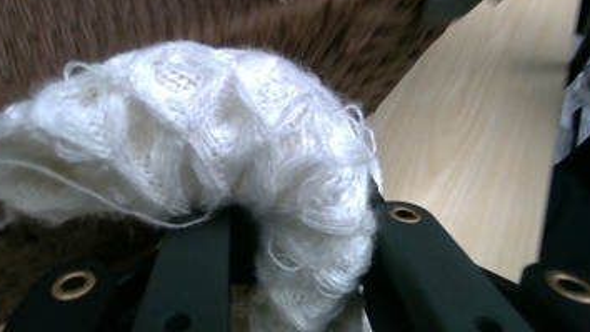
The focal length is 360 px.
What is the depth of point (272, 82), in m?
0.062
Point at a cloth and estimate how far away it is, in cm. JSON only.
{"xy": [212, 130], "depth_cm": 6.0}
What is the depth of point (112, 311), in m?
0.057
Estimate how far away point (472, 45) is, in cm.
28.2
